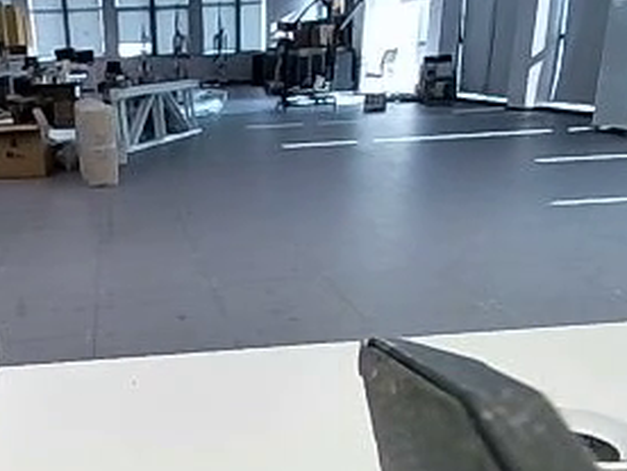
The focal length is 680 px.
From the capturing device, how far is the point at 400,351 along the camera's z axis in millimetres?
91

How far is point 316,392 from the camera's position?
0.405 metres

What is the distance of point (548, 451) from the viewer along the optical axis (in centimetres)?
6.6

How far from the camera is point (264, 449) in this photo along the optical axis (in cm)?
34.3

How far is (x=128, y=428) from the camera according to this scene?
355mm
